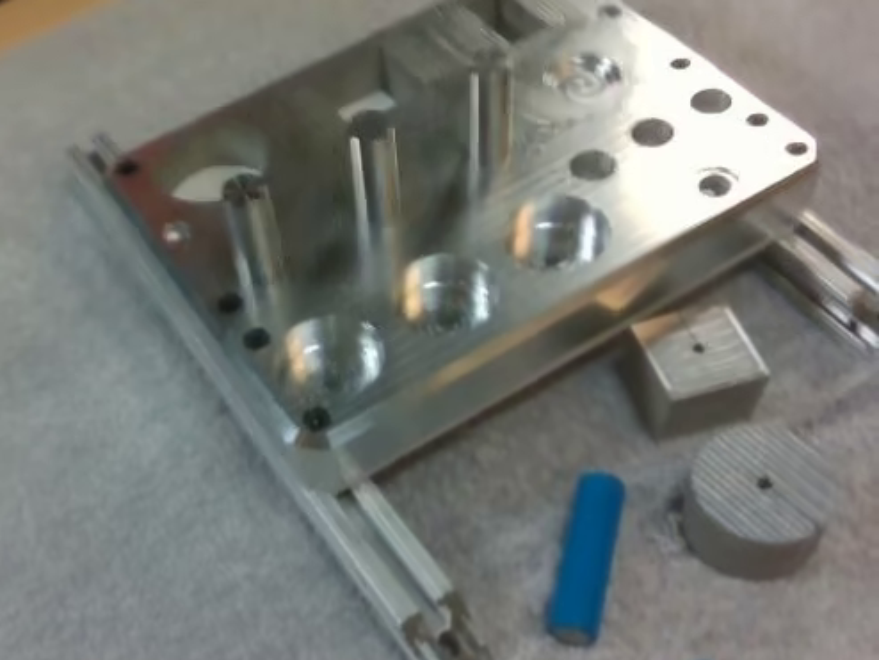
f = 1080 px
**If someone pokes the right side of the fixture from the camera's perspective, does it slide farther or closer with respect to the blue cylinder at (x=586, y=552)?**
farther

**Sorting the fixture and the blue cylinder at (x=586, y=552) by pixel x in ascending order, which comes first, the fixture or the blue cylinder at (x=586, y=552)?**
the fixture

